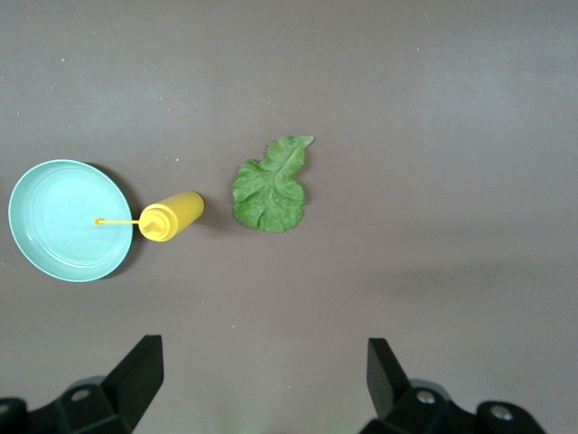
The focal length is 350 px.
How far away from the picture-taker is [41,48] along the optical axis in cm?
52.4

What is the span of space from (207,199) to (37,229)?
11.33 inches

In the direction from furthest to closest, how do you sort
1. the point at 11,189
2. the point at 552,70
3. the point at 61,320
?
1. the point at 61,320
2. the point at 11,189
3. the point at 552,70

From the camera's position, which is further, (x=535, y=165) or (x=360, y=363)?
(x=360, y=363)

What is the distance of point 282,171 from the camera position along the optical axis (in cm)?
53.8

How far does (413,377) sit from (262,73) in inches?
22.41

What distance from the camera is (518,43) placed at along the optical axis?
19.97 inches

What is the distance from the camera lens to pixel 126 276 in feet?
1.944

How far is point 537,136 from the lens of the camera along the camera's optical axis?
53.1 cm

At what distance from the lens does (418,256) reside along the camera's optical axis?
57.2 cm

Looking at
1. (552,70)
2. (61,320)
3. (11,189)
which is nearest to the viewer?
(552,70)

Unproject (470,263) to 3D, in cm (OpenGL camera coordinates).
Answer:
(29.6, -7.4, -57.2)

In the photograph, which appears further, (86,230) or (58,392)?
(58,392)

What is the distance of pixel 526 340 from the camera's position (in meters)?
0.596

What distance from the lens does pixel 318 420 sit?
63.8cm

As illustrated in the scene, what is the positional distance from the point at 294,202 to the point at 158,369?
16.50 inches

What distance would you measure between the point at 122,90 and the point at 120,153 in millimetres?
95

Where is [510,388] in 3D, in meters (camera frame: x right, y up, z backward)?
(0.389, -0.301, -0.614)

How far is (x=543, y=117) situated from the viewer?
526 mm

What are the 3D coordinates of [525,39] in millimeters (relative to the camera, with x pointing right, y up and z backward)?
(342, 262, -506)

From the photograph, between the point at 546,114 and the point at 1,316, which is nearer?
the point at 546,114

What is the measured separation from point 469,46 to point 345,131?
217mm

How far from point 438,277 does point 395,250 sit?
8.8 cm
